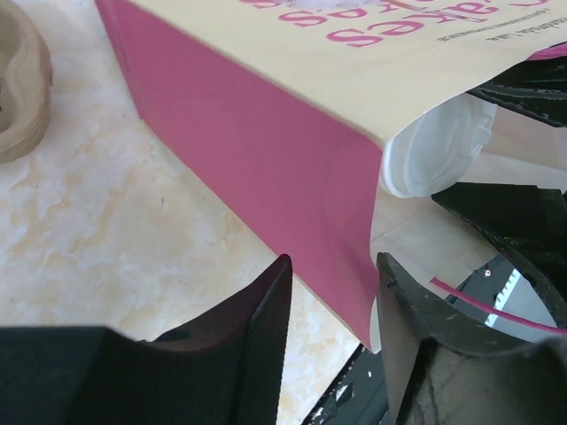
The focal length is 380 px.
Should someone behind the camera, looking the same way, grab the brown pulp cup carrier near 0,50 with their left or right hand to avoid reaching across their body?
left
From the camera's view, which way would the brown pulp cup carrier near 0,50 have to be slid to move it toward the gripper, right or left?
right
